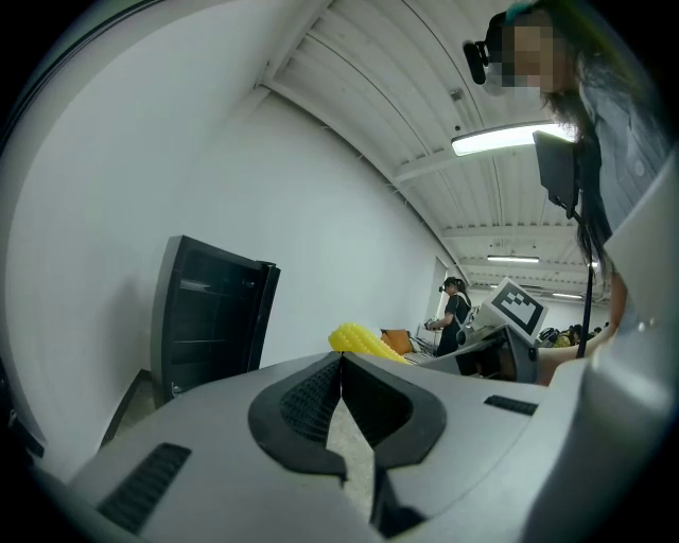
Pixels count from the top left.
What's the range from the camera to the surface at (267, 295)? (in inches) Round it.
~26 in.
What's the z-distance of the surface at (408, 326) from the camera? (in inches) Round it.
~104 in.
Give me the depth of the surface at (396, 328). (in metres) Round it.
~2.38 m.
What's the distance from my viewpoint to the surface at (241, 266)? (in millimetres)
~590 mm.
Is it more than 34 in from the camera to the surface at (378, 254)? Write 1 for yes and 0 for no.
1
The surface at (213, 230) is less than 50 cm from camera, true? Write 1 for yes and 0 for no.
0
